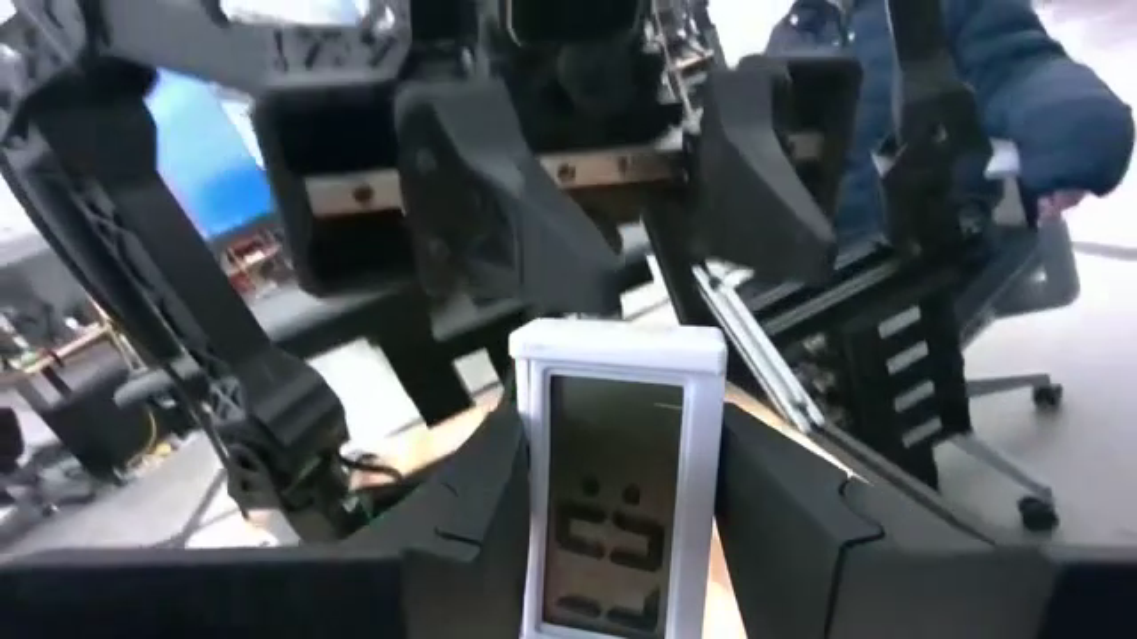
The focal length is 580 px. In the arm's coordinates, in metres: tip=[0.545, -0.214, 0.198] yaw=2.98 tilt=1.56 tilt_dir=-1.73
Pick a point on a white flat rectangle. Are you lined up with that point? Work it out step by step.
White flat rectangle: pixel (617, 489)
Where the gripper would land, going straight down: (627, 425)
Offset right in the image ≈ -0.004 m
Offset up in the image ≈ -0.016 m
Image right, in the arm's axes = (cos(yaw), sin(yaw)) = (cos(2.98), sin(2.98)) = (-0.987, 0.161)
Image up, in the arm's axes = (-sin(yaw), cos(yaw)) = (-0.161, -0.987)
Move = offset right * image right + offset up * image up = -0.004 * (-0.987, 0.161) + (-0.016) * (-0.161, -0.987) = (0.007, 0.015) m
New position = tip + move = (0.545, -0.214) + (0.007, 0.015) = (0.552, -0.199) m
Distance to move = sqrt(0.007^2 + 0.015^2) = 0.017 m
Lined up (within 0.02 m)? 0.017 < 0.02, so yes
